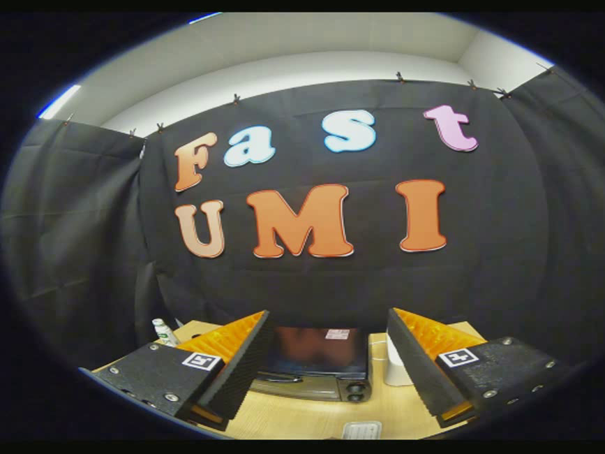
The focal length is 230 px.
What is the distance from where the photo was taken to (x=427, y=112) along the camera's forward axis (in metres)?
0.64

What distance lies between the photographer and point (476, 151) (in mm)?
592

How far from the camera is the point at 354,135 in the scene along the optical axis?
2.359 ft

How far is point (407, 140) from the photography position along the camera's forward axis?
26.22 inches

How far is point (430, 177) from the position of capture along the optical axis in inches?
25.68

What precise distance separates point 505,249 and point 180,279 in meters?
1.43

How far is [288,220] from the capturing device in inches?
31.57

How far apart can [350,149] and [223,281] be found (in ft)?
2.56

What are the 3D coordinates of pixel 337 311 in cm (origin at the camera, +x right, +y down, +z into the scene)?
(12.1, 35.0, 77.0)

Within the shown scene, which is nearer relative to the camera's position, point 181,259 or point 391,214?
point 391,214

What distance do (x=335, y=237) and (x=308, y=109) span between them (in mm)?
563

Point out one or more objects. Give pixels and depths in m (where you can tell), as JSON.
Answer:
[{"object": "desk", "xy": [302, 418]}, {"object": "small bottle", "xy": [162, 332]}, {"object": "toaster oven", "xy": [313, 365], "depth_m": 0.374}, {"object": "white container", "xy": [396, 365], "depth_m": 0.347}]

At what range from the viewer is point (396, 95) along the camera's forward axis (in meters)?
0.66

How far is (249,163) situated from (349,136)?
0.39m

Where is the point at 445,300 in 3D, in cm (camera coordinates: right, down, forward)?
(49.7, 29.8, 65.1)

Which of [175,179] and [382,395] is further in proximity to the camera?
[175,179]

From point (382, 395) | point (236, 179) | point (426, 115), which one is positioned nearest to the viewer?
point (382, 395)

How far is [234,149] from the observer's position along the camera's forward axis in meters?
0.86
